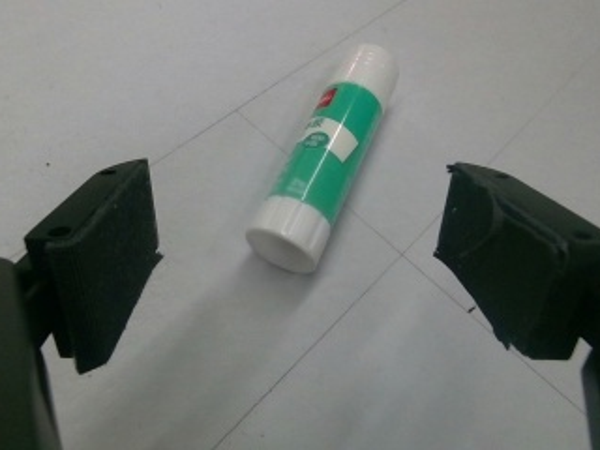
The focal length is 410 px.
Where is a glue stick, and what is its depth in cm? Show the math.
Pixel: (327, 158)
Opposite edges: (297, 141), (356, 170)
Size in pixels = sqrt((356 - 297)**2 + (170 - 141)**2) = 66 px
True size ~ 2.3 cm
Distance from the camera = focal length * true size / size in pixels = 410 * 2.3 / 66 = 14.3 cm
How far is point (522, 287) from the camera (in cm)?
7.8
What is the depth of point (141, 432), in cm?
11.7
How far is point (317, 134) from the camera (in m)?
0.142
